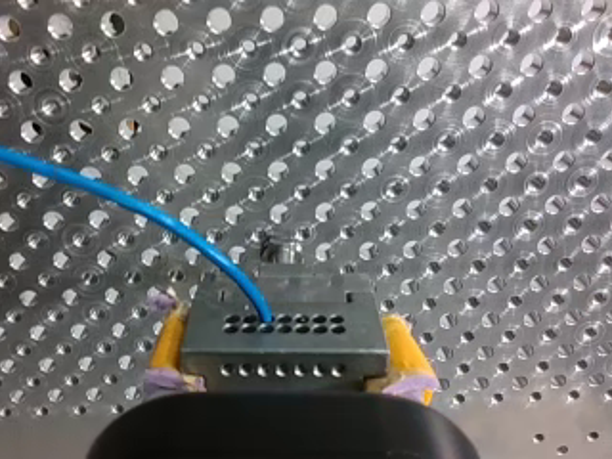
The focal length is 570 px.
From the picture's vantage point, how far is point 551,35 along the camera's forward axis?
0.228 metres

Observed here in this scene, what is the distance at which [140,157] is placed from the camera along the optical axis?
0.240m

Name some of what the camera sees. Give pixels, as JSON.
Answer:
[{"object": "grey metal connector", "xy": [253, 349]}, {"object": "blue cable", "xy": [109, 196]}]

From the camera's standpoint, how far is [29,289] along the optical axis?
0.266 metres

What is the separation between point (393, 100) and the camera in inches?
9.27

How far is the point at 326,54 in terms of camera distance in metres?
0.226

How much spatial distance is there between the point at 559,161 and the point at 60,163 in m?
0.211

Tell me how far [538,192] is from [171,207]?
0.160 m

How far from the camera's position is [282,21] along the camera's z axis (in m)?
0.220

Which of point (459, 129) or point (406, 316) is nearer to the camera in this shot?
point (459, 129)

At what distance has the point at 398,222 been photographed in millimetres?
260

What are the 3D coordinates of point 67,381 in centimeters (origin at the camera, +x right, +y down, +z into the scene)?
(-12.3, 7.9, 29.1)

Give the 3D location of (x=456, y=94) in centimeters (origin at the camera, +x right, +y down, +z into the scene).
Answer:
(6.0, -5.4, 23.7)

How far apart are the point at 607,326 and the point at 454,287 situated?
0.262 ft

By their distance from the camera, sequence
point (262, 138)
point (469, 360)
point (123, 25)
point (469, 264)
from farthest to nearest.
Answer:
point (469, 360), point (469, 264), point (262, 138), point (123, 25)

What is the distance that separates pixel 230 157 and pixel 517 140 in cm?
11.9

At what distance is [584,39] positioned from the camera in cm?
22.9

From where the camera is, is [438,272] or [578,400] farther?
[578,400]
